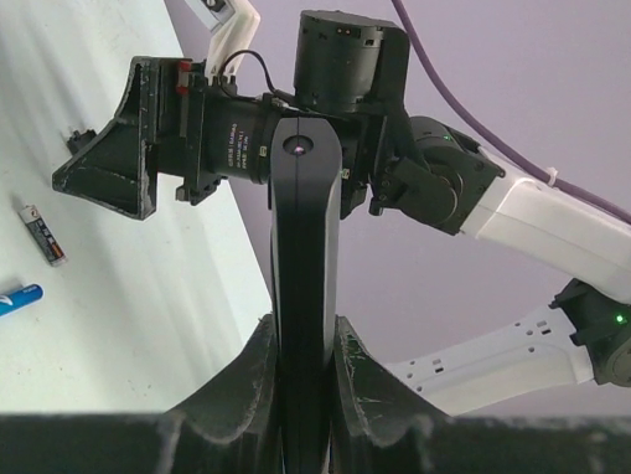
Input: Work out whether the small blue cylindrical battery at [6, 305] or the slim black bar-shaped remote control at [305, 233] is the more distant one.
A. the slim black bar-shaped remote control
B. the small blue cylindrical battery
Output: B
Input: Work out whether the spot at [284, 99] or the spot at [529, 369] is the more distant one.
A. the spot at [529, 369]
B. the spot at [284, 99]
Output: A
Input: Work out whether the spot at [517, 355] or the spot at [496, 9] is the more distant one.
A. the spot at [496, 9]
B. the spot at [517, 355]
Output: A
